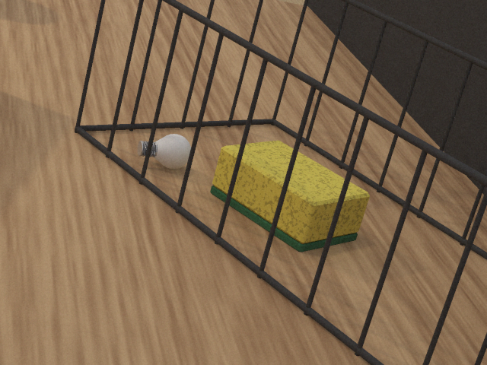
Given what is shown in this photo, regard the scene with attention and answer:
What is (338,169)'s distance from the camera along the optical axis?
917 mm

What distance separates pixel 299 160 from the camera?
800 millimetres

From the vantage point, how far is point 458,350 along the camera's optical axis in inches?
26.41

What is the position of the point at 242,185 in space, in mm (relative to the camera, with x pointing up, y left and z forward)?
(-2, 1, 776)

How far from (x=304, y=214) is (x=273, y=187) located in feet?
0.11

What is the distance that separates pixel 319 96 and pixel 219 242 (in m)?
0.26

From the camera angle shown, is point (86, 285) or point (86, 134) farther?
point (86, 134)

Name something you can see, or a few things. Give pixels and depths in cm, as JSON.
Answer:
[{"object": "bulb", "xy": [168, 150], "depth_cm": 81.0}]

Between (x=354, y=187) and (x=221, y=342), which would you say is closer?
(x=221, y=342)

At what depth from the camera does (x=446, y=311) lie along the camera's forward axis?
22.90 inches

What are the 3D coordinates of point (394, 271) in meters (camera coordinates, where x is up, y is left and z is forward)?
(-0.061, -0.105, 0.755)

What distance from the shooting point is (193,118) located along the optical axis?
94.5 centimetres

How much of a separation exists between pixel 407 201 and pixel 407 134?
0.04m

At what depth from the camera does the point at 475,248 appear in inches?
32.22

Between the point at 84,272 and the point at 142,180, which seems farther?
the point at 142,180

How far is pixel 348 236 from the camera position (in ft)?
2.55

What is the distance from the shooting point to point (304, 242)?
2.434 feet

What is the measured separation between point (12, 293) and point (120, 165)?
0.21 metres
